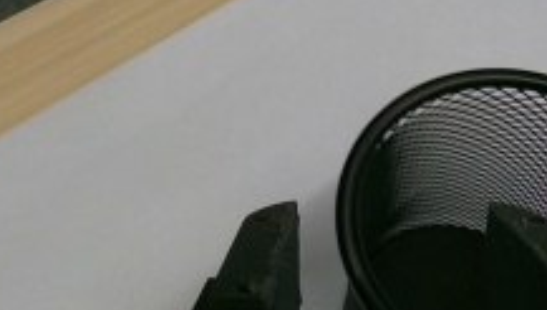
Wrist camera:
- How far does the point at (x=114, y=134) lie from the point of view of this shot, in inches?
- 11.0 inches.
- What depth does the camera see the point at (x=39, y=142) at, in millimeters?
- 281 millimeters.
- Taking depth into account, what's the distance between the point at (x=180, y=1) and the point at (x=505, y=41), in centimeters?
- 18.1 centimeters.
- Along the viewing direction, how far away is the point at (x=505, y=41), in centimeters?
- 28.5 centimeters.
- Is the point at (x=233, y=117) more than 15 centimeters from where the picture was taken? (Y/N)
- Y.
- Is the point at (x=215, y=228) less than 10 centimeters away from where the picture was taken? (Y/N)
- N.
